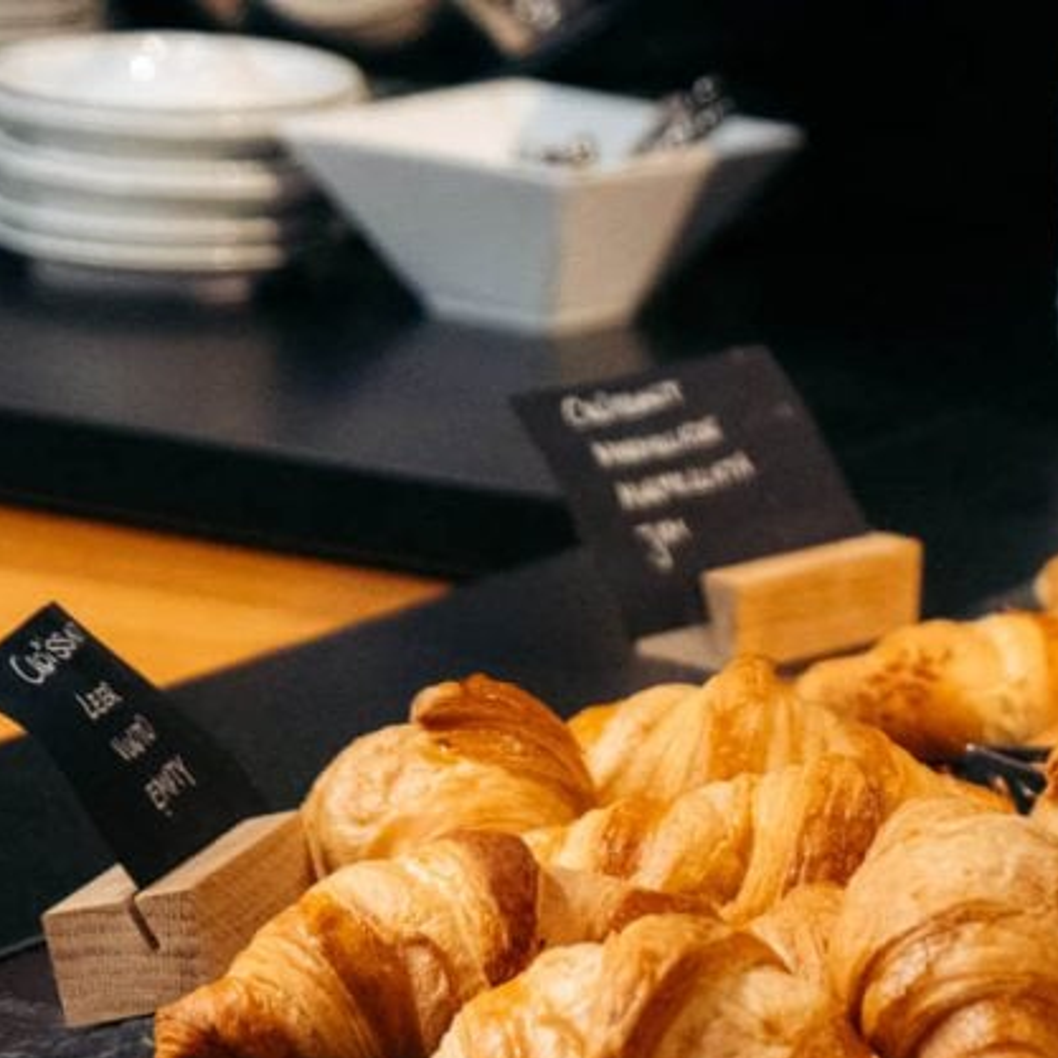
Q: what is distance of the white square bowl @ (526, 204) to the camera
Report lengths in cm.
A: 182 centimeters
